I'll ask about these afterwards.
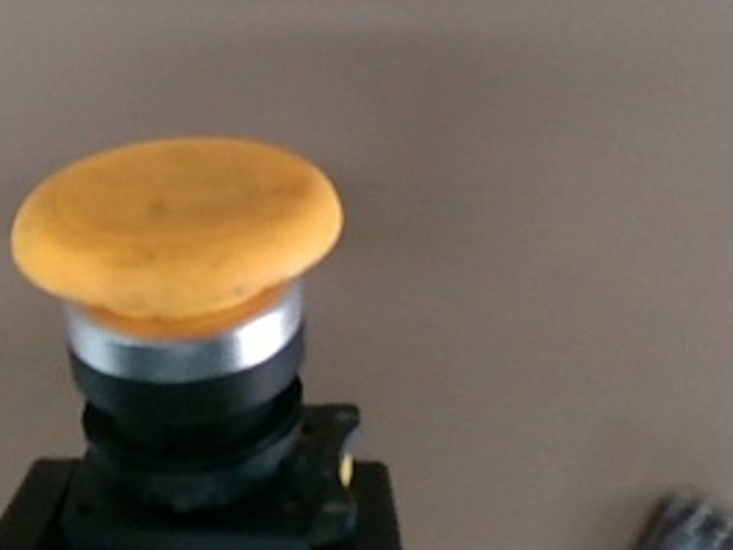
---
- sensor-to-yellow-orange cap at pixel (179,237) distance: 12.2cm.
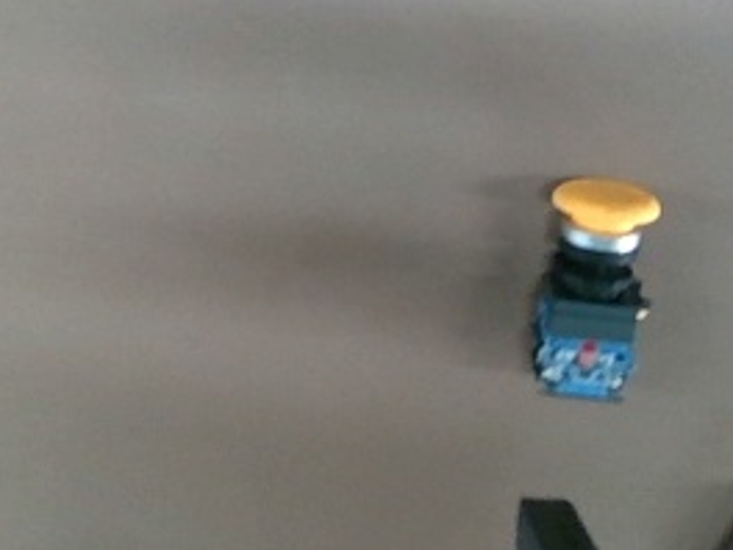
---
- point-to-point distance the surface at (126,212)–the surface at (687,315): 22.7cm.
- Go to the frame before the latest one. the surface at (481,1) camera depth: 33.0cm.
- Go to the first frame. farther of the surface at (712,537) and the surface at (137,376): The surface at (712,537).
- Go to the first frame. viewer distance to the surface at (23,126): 33.2cm.
